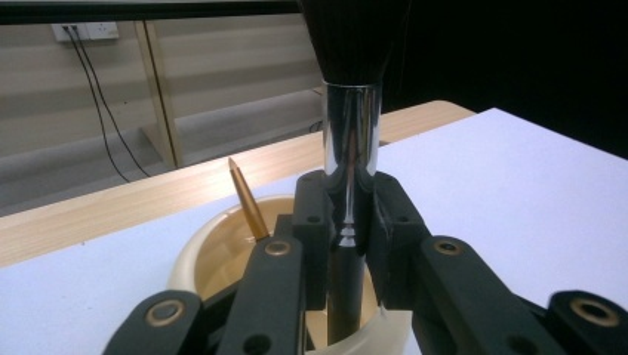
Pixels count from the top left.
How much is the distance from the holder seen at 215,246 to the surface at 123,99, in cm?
128.3 cm

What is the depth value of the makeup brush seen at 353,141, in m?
0.073 m

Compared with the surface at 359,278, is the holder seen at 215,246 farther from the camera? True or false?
true

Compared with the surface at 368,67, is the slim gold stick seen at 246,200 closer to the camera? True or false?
false

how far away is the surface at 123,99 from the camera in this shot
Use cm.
119.2 cm

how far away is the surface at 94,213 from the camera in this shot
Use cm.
30.9 cm

